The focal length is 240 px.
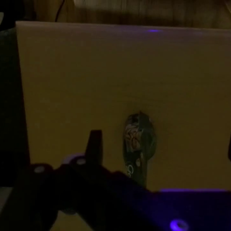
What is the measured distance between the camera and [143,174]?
15.11 inches

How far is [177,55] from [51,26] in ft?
0.804

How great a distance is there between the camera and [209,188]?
0.537m

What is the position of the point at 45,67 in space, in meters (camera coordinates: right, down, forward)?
(-0.139, -0.096, 0.474)

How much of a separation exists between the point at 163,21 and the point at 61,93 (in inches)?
33.23

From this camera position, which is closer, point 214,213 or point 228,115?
point 214,213

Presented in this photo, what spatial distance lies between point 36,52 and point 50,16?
0.817m

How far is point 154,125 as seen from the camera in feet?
1.623

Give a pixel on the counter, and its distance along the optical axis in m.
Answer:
(192,80), 0.458 m

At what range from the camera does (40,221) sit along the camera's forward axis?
85 mm

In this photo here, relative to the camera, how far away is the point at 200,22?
1.128 metres

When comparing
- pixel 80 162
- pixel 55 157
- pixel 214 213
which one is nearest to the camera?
pixel 214 213

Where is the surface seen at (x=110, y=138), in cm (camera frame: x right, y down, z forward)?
(-1.0, 5.0, 51.2)

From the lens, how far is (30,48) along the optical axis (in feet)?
1.523

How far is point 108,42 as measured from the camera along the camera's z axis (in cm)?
44.8

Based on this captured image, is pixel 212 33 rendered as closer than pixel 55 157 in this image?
Yes

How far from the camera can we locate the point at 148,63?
45.5 centimetres

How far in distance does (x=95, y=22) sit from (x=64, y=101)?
821 mm
